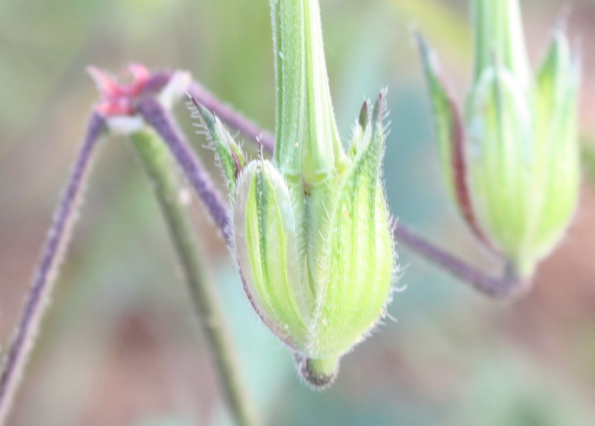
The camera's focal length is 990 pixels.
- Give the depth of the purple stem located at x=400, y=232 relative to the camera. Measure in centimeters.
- 3.4 cm
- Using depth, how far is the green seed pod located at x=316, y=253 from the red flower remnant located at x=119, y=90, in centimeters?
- 1.2 cm
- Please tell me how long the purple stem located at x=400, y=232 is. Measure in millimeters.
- 13 mm
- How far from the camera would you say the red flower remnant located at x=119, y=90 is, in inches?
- 1.3 in
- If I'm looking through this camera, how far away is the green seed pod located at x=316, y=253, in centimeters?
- 2.5 cm
